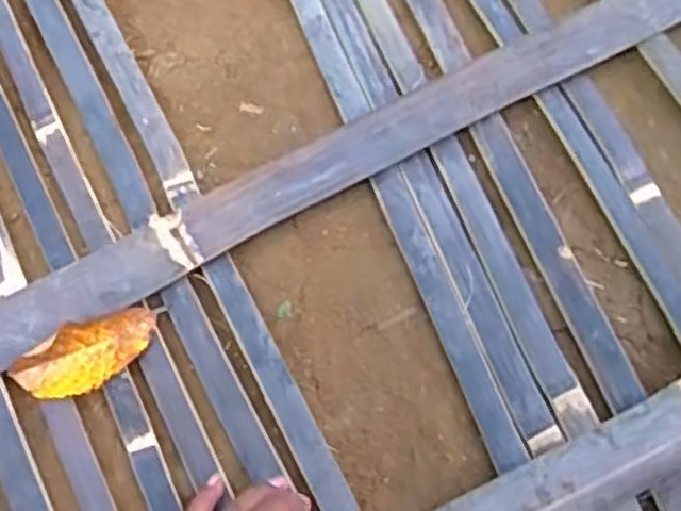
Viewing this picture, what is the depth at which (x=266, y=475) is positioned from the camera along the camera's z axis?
571mm

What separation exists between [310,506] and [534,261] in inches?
9.71

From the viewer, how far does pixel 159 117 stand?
0.652m

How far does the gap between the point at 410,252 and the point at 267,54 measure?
21.4cm

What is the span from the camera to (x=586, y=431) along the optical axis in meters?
0.566

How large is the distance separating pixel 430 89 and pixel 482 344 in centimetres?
20.4

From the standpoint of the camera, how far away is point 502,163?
0.645 metres

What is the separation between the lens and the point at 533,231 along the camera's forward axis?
0.628 metres

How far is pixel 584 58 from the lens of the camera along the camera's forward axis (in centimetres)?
65.2

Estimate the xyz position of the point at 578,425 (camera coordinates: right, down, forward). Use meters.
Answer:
(0.165, 0.118, 0.570)

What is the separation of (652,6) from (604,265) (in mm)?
217

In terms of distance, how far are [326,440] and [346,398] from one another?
34mm

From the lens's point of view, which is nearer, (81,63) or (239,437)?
(239,437)

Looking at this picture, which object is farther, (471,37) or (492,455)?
(471,37)

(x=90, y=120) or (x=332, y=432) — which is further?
(x=90, y=120)

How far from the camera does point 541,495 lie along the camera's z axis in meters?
0.547

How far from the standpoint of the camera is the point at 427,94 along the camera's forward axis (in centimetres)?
63.9

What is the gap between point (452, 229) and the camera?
62.5 cm

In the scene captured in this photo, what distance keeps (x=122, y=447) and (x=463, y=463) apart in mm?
246

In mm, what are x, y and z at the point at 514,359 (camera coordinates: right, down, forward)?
(125, 75, 590)

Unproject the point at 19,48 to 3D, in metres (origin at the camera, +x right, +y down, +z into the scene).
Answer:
(-0.276, -0.178, 0.684)
